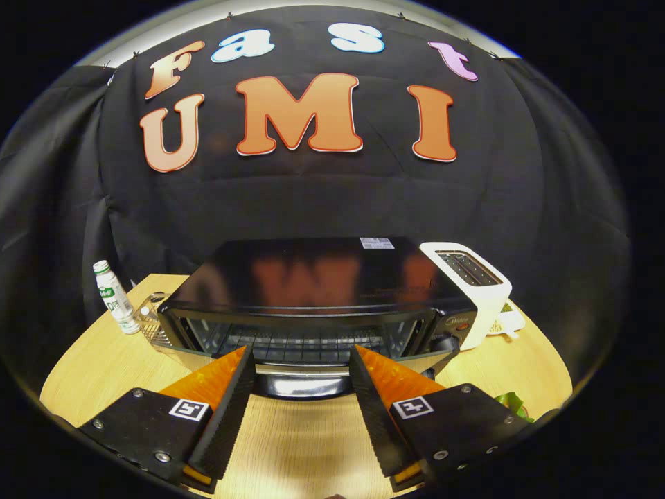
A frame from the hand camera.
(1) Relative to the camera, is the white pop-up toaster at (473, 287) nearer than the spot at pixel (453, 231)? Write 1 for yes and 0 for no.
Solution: 1
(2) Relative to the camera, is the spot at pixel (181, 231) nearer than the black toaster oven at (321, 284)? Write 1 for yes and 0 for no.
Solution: 0
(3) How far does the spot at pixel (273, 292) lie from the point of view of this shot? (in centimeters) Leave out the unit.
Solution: 19.4
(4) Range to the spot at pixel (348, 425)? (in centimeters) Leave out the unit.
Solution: 20.3
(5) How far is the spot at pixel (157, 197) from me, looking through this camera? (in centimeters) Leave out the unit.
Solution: 57.6
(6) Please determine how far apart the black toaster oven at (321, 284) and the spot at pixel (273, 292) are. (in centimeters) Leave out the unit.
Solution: 4.6
